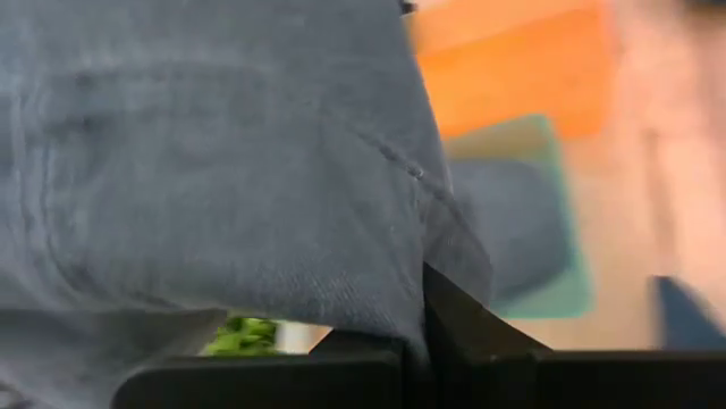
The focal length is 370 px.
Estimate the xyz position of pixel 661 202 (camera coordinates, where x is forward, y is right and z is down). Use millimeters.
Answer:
(324, 264, -5)

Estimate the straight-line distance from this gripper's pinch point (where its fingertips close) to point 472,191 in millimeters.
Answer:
248

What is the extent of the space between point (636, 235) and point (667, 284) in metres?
0.046

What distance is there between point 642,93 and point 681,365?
0.430 metres

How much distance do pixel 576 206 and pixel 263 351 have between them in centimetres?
34.7

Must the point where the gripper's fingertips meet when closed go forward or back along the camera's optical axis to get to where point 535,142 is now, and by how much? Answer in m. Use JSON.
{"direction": "forward", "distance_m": 0.241}

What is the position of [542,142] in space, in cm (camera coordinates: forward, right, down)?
(34.6, 16.8, -6.2)

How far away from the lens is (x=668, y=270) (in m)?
0.305

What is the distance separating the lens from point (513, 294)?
13.27 inches

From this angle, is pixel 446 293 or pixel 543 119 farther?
pixel 543 119

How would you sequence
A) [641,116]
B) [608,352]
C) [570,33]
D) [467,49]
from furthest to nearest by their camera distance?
[467,49] > [570,33] > [641,116] > [608,352]

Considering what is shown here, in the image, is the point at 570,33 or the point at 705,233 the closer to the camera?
the point at 705,233

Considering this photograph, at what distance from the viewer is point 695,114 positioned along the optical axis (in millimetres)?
333

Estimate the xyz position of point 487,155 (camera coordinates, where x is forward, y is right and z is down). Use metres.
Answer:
(0.376, 0.124, -0.054)

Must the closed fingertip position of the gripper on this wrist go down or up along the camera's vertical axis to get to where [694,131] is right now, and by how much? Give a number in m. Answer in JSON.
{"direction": "up", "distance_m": 0.089}

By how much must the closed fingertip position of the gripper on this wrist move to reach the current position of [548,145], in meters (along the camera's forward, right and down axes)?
(0.232, 0.161, -0.077)

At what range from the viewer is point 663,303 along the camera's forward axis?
0.984 feet

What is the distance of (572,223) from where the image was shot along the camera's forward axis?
0.323 m

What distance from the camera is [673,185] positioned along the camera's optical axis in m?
0.324

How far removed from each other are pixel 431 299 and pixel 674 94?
40.9cm

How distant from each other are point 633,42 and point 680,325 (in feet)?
0.938

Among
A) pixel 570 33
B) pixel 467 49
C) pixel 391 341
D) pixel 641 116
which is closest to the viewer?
pixel 391 341

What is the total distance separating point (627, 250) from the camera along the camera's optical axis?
326 mm

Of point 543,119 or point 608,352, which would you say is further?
point 543,119

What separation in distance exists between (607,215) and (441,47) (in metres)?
0.312

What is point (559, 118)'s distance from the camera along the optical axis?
398 mm

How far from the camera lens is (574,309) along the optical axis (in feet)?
1.090
